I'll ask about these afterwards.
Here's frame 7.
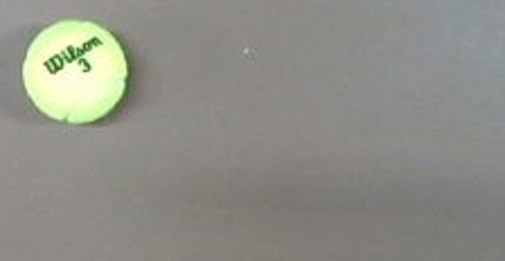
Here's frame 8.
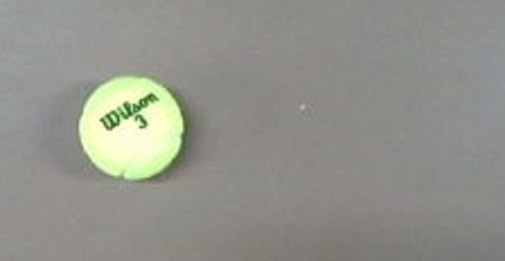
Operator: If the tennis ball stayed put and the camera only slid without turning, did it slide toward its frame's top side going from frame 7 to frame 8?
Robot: Yes.
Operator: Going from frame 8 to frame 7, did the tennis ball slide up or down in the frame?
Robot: Up.
